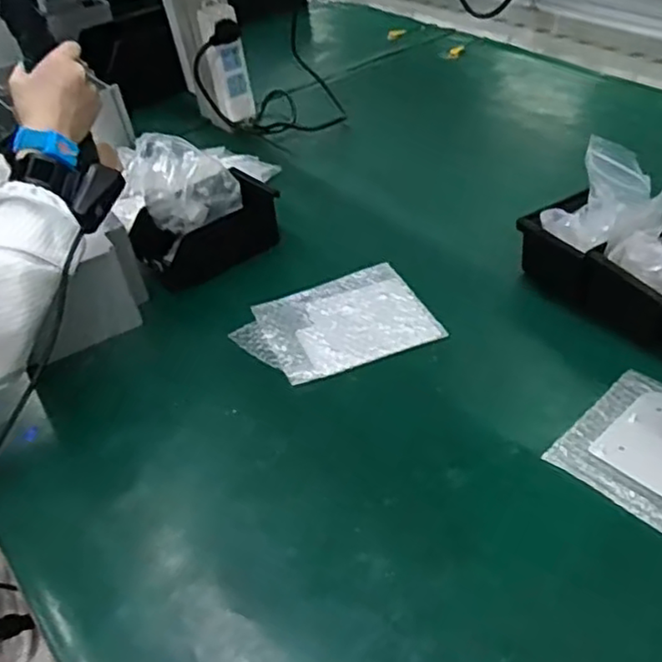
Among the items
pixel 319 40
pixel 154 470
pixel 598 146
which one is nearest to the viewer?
pixel 154 470

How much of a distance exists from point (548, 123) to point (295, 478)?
0.816m

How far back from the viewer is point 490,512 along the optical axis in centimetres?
56.1

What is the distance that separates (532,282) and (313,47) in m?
1.204

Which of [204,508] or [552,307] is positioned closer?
[204,508]

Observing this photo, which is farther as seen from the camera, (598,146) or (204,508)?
(598,146)

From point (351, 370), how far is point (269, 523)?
198 millimetres

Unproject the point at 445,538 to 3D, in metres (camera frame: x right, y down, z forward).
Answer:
(0.098, 0.177, 0.554)

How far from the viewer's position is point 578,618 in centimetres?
48.4

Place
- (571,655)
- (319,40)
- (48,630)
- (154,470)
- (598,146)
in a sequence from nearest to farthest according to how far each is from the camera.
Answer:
1. (571,655)
2. (48,630)
3. (154,470)
4. (598,146)
5. (319,40)

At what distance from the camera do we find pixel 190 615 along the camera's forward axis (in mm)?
522

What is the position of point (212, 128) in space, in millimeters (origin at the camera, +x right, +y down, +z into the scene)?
(-202, -350, 1213)

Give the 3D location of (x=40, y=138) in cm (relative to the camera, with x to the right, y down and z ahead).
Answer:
(-29.0, -19.3, 71.6)

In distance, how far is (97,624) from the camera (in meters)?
0.528

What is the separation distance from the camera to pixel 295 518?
596 mm

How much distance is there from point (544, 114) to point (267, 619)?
97.8cm

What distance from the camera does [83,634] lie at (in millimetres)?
522

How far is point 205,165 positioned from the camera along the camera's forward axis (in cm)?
89.0

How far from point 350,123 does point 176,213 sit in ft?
1.550

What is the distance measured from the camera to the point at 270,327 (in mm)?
776

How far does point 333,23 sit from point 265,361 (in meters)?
1.341

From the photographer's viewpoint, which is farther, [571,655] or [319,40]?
[319,40]

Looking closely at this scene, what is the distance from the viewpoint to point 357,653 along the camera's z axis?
1.579ft
